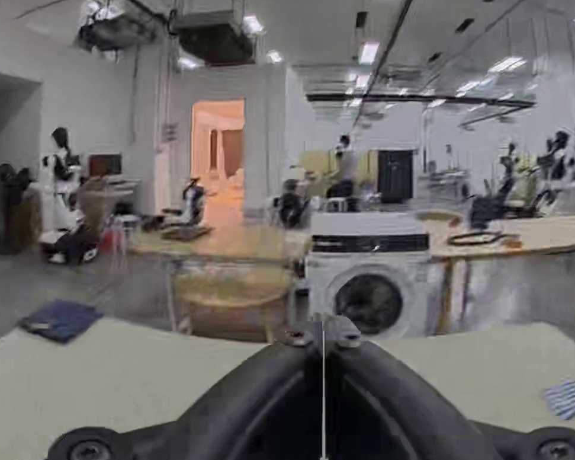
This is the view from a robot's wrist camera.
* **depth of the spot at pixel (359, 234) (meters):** 1.57
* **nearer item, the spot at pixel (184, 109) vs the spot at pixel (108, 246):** spot at pixel (108, 246)
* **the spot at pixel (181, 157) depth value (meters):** 6.74
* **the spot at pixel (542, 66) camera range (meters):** 4.77
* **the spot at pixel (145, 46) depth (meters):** 5.68
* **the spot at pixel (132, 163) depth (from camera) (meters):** 6.07
